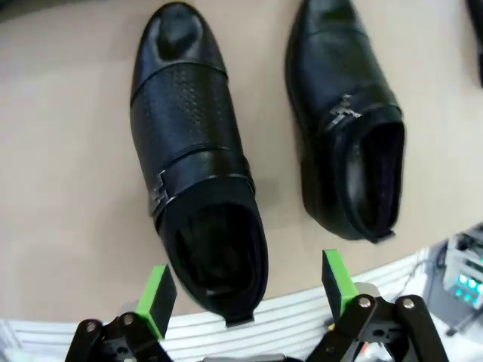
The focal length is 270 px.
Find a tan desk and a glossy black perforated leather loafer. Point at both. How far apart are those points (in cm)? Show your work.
Tan desk: at (68, 189), depth ≈ 22.7 cm
Glossy black perforated leather loafer: at (189, 129), depth ≈ 18.7 cm
Difference in the image plane ≈ 13.7 cm
Depth difference = 22.7 − 18.7 = 4.0 cm
Straight-line distance = √(difference in the image plane² + depth difference²) = √(13.7² + 4.0²) = 14.3 cm
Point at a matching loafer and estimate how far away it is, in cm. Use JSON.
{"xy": [340, 90], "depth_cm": 21.8}
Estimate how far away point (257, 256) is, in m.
0.198
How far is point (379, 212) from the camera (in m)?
0.238
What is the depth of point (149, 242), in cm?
26.1
